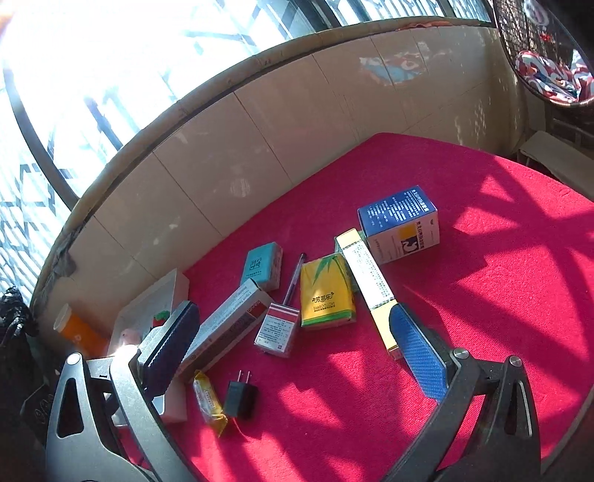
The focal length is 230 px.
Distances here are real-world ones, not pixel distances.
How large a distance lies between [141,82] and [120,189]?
0.361m

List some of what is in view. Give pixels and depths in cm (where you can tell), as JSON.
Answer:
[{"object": "blue-and-white box", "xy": [401, 223], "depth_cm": 20.7}, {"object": "orange cup", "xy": [78, 328]}, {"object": "tray", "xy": [168, 285]}, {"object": "pen", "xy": [295, 278]}, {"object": "small red-and-white box", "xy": [278, 326], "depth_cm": 21.9}, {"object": "yellow tissue pack", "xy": [327, 293], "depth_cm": 22.0}]

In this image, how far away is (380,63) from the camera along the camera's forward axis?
0.428m

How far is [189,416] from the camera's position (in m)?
0.212

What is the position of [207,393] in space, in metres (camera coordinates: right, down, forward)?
(-0.100, 0.176, 0.210)

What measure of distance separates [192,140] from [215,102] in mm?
90

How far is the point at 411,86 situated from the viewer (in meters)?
0.485

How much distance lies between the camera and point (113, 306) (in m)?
0.446

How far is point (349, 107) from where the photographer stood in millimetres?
459

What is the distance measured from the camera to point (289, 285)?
28.9cm

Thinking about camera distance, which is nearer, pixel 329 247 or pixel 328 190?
pixel 329 247

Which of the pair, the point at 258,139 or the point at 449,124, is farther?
the point at 449,124

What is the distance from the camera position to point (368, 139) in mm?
479

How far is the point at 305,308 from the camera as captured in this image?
0.736ft

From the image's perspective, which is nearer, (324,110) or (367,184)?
(367,184)

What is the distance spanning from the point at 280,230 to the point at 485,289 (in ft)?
1.062

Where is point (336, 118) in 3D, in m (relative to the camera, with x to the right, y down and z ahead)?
(0.098, -0.285, 0.462)

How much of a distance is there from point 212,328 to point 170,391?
0.377 feet
